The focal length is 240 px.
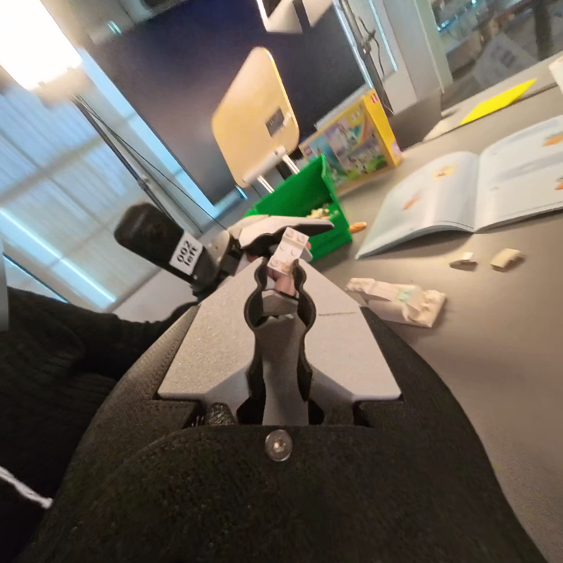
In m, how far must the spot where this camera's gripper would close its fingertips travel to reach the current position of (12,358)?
0.273

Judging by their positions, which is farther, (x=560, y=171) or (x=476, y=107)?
(x=476, y=107)

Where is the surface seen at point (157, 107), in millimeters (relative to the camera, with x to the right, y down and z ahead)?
(-728, -1019, 1386)

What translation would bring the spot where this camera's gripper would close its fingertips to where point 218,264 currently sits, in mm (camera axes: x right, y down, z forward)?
(-61, -3, 80)

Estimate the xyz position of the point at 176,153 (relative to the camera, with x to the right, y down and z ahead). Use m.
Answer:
(-0.648, -0.791, 1.460)

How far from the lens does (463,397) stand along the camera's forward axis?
0.422 ft

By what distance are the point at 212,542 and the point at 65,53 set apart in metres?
1.265

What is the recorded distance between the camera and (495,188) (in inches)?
9.14

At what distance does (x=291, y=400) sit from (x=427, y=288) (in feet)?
0.489

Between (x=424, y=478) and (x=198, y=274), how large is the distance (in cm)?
24.5

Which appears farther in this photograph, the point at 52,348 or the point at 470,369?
the point at 52,348

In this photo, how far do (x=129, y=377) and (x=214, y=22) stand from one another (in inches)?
84.97

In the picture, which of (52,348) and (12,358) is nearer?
(12,358)

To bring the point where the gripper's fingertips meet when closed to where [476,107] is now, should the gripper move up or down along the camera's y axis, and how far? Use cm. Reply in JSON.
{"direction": "up", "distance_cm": 31.2}

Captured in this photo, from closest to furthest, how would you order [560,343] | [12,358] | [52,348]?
[560,343]
[12,358]
[52,348]

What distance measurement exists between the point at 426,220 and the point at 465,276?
83 mm

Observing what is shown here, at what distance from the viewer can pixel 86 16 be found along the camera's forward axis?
7.278 ft

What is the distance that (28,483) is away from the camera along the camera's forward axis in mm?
162

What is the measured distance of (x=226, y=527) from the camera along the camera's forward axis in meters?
0.040

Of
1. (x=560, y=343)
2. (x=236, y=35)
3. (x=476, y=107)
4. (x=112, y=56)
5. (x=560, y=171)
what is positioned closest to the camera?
(x=560, y=343)

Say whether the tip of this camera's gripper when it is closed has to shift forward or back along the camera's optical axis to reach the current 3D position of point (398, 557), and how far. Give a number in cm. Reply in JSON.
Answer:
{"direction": "back", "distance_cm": 11.6}

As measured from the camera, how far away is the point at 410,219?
0.880ft

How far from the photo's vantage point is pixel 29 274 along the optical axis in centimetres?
233.1

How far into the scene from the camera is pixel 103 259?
2571 mm

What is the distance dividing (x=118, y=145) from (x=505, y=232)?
3.334m

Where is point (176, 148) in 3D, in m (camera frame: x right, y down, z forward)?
(-0.649, -0.822, 1.457)

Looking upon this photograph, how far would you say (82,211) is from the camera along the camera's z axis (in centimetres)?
244.4
